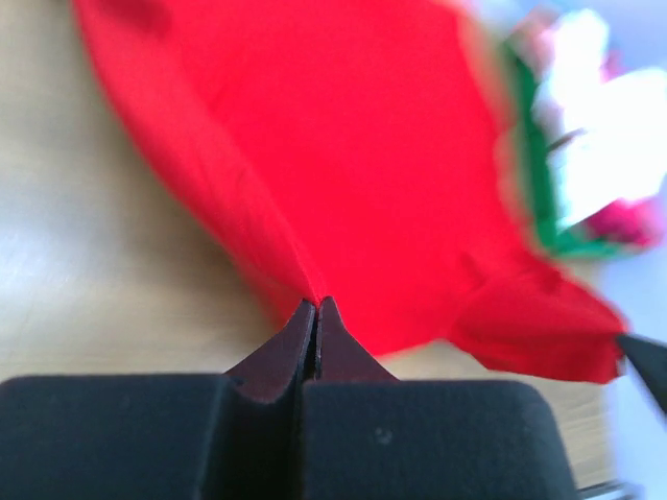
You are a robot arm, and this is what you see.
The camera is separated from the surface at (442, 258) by 43.7 cm.
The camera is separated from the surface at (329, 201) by 37.6 cm.
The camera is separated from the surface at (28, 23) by 28.4 cm.
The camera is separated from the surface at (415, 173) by 44.5 cm.
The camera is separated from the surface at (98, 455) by 3.0 cm.
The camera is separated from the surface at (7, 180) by 26.5 cm.
